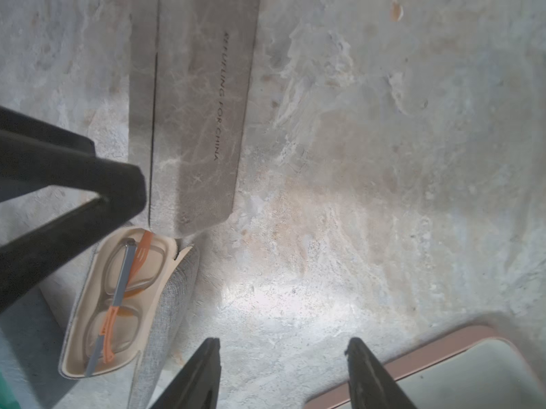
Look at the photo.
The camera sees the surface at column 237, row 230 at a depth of 7.6in.
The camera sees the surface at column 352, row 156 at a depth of 6.2in.
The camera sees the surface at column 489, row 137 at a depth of 5.2in.
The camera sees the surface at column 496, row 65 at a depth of 5.0in.
